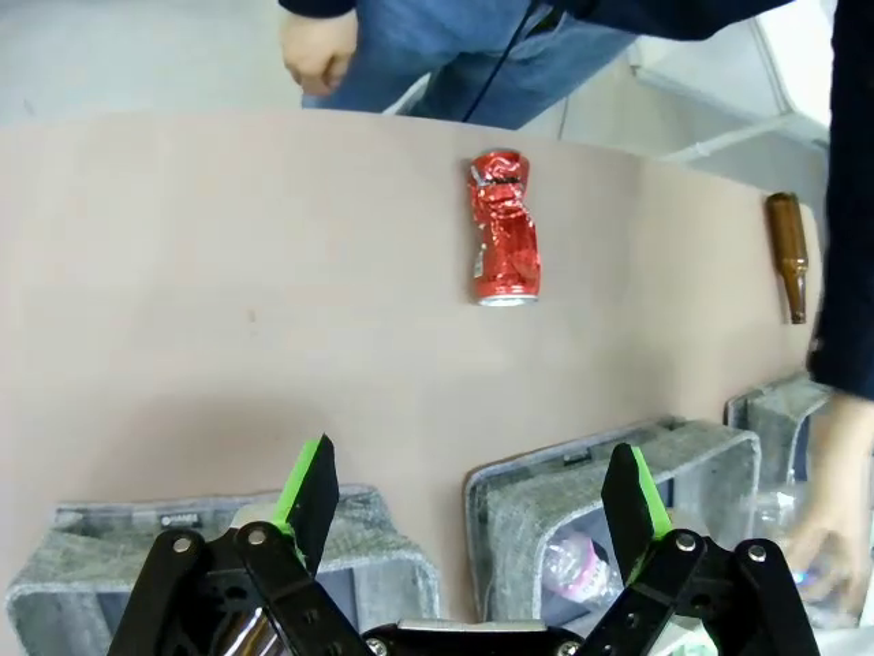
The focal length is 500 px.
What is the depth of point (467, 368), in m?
0.419
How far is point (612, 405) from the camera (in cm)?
47.7
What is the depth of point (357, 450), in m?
0.381
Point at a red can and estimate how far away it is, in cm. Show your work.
Location: (508, 258)
Edge pixels: (499, 150), (509, 304)
Apparent span = sqrt((509 - 499)**2 + (304 - 150)**2) = 154 px
Real span ~ 12.9 cm
Distance from the camera = focal length * real span / apparent span = 500 * 12.9 / 154 = 41.9 cm
